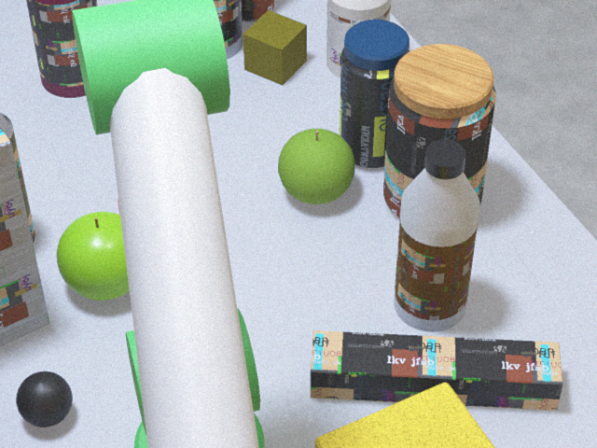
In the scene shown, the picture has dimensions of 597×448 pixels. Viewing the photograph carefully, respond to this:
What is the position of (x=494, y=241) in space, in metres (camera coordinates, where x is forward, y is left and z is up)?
(1.176, -0.171, -0.015)

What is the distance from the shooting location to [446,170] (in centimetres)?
99.3

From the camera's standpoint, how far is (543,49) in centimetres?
252.7

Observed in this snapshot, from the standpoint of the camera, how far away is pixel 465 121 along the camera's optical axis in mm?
1094

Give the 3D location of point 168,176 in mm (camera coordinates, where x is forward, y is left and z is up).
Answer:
(731, 71, 26)

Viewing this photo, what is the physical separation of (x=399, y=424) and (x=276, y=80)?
0.45 meters

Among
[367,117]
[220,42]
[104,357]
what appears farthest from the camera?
[367,117]

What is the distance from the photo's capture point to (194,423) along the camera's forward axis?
67.2 cm

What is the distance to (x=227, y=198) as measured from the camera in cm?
121.3

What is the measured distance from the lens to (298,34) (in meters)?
1.30

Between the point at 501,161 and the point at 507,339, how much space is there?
0.21 metres

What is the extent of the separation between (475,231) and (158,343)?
411 mm

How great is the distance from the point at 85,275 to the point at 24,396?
11.8 centimetres

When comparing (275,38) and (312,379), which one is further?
(275,38)

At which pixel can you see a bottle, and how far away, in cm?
[437, 241], 102.7 cm

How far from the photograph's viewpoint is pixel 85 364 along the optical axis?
1.08 m

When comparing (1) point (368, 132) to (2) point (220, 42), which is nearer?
(2) point (220, 42)

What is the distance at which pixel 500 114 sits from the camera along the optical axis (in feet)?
7.88

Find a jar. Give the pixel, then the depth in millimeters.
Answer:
[368,87], 1162 millimeters
